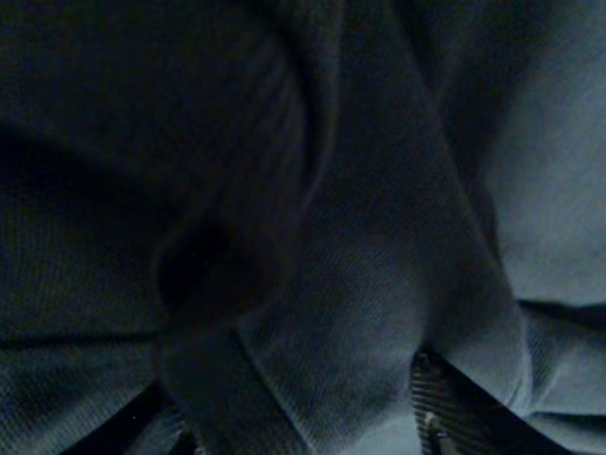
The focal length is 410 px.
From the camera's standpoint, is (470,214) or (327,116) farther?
(470,214)

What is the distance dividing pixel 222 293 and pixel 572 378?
116 mm

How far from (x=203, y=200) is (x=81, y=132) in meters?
0.02

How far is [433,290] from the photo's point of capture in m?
0.10

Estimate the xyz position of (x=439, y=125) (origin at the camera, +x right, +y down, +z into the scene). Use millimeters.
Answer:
(29, -21, 85)

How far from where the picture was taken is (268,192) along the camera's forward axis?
7.5 cm

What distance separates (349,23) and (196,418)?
8.2cm

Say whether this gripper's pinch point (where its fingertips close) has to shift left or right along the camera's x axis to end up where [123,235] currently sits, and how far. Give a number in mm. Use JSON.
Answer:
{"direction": "left", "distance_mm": 35}

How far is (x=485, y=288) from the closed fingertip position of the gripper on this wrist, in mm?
49

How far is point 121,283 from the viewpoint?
3.15 inches

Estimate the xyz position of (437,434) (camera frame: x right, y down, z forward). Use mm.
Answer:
(27, 42, 82)

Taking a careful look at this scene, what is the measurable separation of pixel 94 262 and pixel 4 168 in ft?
0.07

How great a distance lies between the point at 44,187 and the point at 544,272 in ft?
0.40

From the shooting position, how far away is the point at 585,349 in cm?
12.6

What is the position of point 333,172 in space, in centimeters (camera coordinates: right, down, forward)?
(0.6, -1.1, 8.2)

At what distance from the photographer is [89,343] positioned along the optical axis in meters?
0.08

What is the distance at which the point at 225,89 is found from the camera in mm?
66

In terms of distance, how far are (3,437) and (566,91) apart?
0.442 ft

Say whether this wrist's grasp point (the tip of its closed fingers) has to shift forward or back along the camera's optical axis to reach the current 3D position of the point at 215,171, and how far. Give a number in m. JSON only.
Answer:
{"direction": "back", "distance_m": 0.023}

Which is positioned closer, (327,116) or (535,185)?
(327,116)

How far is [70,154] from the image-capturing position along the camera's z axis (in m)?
0.07

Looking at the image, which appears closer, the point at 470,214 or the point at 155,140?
the point at 155,140

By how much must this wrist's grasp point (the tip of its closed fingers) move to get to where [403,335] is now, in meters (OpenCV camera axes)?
(0.022, -0.008, 0.001)

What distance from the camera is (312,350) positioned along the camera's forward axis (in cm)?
9.1

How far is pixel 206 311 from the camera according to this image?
8.2 cm
